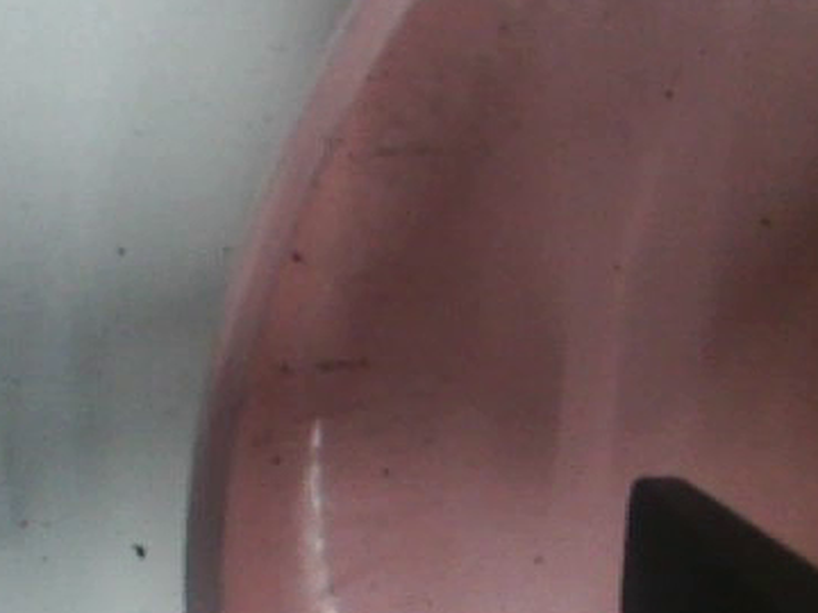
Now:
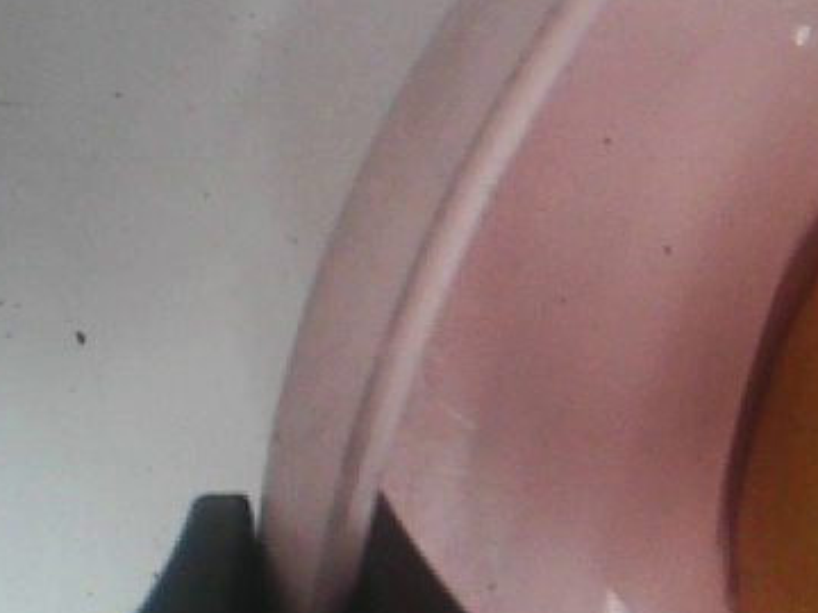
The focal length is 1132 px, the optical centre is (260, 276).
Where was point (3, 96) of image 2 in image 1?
out of view
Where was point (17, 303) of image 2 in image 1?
[46, 520]
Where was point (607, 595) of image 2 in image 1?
out of view
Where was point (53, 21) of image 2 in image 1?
[13, 174]
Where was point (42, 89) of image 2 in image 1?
[17, 262]
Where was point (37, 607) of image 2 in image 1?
out of view
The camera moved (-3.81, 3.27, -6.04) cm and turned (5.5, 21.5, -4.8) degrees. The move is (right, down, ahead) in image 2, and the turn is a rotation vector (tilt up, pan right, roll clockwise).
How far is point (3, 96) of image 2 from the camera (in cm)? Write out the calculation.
In image 1: out of view, so can't triangulate
Depth by eye ≈ 16.3 cm
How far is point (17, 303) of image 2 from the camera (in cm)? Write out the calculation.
In image 1: (46, 520)
Lens distortion: small
Corrected for the turn = (46, 520) rotated by (-5.5, -21.5, 4.8) degrees = (-498, 647)
Parallax in x = -498 - 17 = -515 px
Pixels from centre = -498 - 260 = -758 px
Depth = (focal length * move right - pixels from centre * move ahead) / parallax = (1132 * (-3.81) - (-758) * (-6.04)) / (-515) = (-4312.92 - 4578.32) / (-515) = -8891.24 / (-515) = 17.3 cm
